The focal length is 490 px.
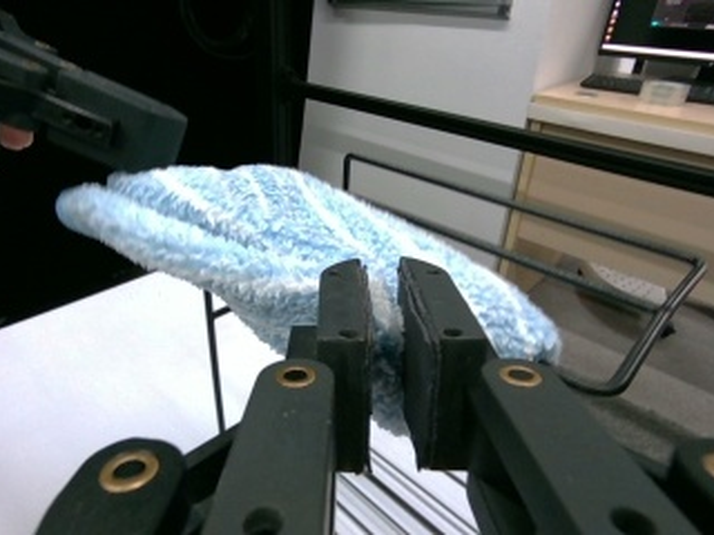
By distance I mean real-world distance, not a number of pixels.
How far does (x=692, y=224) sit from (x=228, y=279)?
1.36m

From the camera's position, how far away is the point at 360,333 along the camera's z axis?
0.08m

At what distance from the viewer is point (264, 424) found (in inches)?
2.30

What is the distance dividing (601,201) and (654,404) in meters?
0.58

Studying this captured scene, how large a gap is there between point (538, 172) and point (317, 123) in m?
0.83

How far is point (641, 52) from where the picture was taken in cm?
145.3

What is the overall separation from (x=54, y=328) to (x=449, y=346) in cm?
59.3

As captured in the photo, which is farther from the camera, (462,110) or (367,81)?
(367,81)

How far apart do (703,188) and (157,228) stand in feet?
3.20

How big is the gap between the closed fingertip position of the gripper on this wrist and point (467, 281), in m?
0.02

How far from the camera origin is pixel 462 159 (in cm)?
148.2

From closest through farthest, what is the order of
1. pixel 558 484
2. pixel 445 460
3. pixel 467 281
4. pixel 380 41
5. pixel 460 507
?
pixel 558 484 → pixel 445 460 → pixel 467 281 → pixel 460 507 → pixel 380 41

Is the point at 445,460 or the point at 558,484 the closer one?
the point at 558,484

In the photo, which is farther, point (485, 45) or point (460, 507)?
point (485, 45)

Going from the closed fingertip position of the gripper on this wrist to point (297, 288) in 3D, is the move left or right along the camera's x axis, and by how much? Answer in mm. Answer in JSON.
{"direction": "left", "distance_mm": 19}

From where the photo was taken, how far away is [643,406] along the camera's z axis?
4.388 feet

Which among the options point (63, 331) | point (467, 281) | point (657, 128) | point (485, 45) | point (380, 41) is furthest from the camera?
point (380, 41)

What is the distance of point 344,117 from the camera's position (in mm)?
1727

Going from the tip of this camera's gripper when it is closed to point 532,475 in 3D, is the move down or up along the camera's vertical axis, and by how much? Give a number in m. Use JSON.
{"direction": "down", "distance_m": 0.017}

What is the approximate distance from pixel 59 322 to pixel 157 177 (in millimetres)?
487

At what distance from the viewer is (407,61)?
148.3 centimetres

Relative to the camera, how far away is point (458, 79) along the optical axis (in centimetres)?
139.7

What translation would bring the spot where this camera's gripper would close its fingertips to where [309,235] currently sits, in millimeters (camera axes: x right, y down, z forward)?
(-18, -15, 22)

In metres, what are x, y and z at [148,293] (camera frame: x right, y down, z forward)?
(-0.270, 0.033, 0.616)

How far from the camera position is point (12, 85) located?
14.4 cm

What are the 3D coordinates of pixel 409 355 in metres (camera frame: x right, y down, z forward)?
(0.010, 0.017, 0.093)

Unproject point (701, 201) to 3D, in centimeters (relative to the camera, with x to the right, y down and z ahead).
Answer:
(80.9, -15.5, 116.2)
